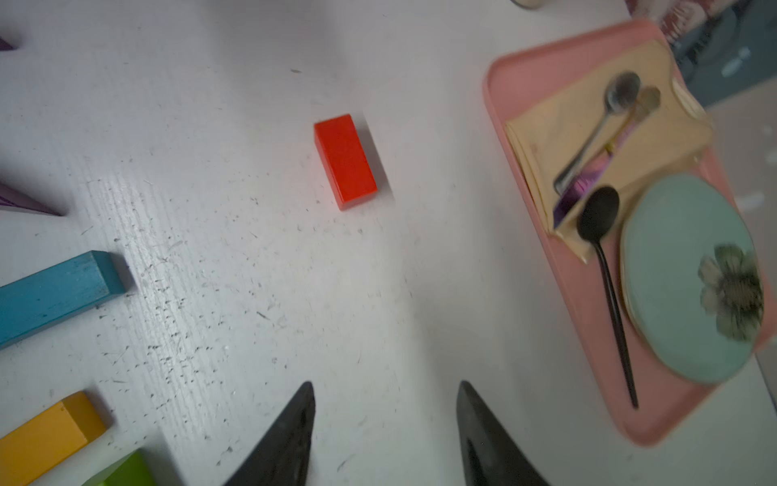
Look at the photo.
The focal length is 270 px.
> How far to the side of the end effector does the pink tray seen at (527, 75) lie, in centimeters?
14 centimeters to the right
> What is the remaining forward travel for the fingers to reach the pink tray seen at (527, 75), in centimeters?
26 centimeters
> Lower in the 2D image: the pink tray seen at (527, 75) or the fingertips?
the fingertips
